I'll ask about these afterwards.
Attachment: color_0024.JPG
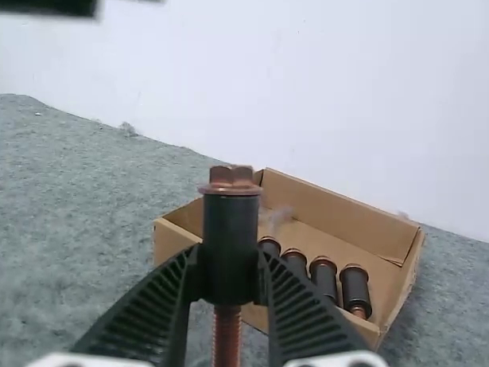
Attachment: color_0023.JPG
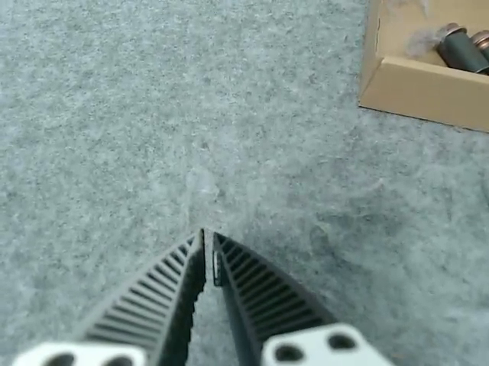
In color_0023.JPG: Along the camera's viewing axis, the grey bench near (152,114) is 0.231 meters out.
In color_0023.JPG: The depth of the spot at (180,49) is 0.253 meters.
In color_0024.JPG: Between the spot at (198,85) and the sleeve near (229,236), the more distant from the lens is the spot at (198,85).
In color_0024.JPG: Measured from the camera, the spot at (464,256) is 0.364 meters away.
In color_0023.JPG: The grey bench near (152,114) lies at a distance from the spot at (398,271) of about 0.179 meters.
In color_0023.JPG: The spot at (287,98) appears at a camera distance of 0.234 meters.
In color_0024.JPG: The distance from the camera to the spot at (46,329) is 0.213 meters.
